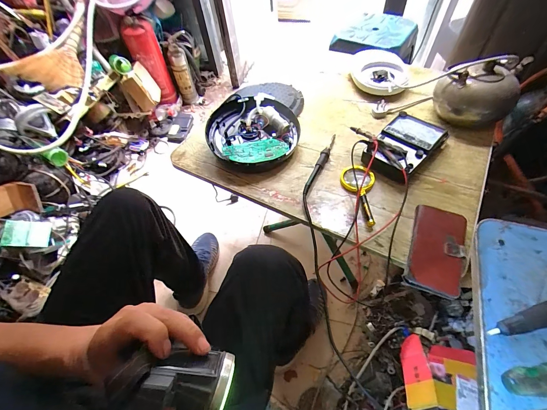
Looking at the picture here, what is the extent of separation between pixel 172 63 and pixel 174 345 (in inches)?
60.05

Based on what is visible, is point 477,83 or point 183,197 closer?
point 477,83

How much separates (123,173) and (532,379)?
149.9 centimetres

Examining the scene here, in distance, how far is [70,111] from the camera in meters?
1.086

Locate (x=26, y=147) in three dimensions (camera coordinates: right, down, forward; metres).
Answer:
(-0.906, -0.210, 1.011)

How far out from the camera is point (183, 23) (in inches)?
65.55

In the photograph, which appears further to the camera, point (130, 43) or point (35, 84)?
point (130, 43)

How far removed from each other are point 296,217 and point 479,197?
36.6 centimetres

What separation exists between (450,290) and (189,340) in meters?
0.395

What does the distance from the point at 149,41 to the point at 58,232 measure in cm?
96.7

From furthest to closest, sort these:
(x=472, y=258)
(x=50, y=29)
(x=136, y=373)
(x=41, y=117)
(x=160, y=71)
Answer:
1. (x=160, y=71)
2. (x=50, y=29)
3. (x=41, y=117)
4. (x=472, y=258)
5. (x=136, y=373)

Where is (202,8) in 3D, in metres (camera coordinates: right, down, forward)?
(-0.373, -1.037, 1.451)

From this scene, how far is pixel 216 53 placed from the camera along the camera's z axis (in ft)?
5.927

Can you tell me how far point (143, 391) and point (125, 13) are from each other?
1.544 meters

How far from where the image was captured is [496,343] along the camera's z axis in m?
0.404

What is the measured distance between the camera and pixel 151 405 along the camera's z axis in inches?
8.85

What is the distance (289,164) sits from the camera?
0.642 meters

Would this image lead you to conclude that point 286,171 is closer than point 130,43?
Yes

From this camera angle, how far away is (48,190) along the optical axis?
3.605 feet

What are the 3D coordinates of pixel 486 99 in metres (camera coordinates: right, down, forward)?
(0.467, -0.231, 0.605)

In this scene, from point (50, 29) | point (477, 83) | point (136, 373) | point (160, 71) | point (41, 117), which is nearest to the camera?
point (136, 373)

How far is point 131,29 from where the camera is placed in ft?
4.153

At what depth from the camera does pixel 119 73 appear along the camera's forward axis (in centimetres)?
128.3
